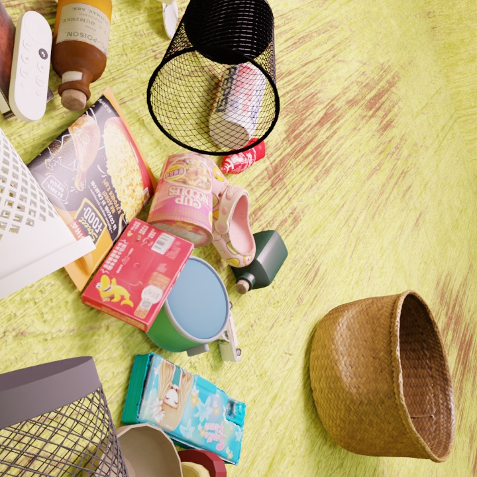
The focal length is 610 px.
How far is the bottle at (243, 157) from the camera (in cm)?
103.7
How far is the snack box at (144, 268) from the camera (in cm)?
75.3
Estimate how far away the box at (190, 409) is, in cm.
82.5
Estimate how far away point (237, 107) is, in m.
0.98
